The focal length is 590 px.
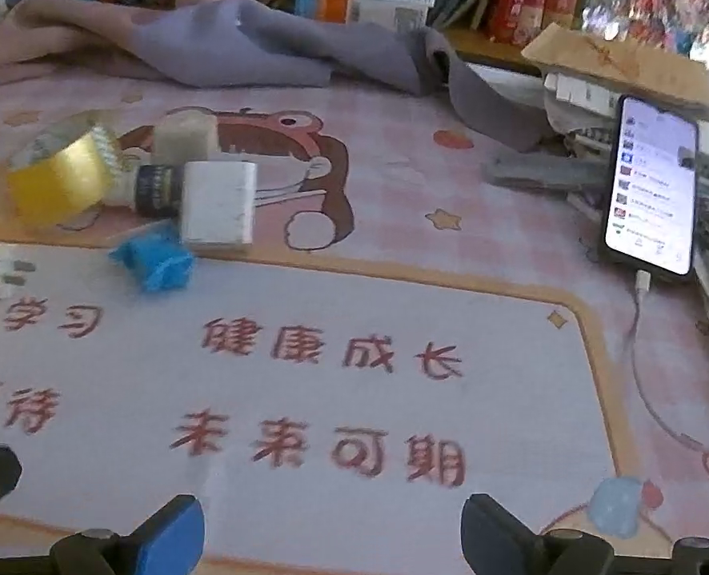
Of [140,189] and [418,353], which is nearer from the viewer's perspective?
[418,353]

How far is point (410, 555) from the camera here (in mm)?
227

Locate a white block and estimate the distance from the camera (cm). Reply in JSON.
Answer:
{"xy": [219, 208], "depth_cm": 33.9}

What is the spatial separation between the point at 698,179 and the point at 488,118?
0.682 feet

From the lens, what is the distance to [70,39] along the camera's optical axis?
1.795 feet

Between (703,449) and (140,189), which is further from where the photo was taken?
(140,189)

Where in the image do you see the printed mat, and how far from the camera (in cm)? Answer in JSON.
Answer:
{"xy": [319, 384], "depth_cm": 29.1}

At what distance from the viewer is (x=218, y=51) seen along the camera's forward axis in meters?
0.53

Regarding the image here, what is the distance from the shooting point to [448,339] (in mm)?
326

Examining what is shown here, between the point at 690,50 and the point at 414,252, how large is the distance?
0.51 metres

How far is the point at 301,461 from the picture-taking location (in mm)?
255

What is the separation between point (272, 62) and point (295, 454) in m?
0.42

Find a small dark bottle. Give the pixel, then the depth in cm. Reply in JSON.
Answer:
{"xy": [155, 188], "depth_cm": 36.3}

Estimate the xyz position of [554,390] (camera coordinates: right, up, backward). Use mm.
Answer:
(108, -53, -306)

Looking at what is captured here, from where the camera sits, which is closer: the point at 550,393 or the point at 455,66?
the point at 550,393

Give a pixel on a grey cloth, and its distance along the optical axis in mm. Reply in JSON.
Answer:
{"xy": [223, 44], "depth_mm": 534}

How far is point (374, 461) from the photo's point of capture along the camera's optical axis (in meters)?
0.26

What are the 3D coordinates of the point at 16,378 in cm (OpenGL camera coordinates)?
(-17.2, -4.2, -26.7)

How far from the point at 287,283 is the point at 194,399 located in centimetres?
9.8

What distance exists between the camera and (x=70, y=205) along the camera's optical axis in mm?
340

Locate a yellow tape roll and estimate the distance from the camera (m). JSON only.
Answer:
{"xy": [59, 172], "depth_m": 0.327}

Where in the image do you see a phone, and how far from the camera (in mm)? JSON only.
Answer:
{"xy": [654, 188], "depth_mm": 408}

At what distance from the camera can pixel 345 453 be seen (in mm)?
262
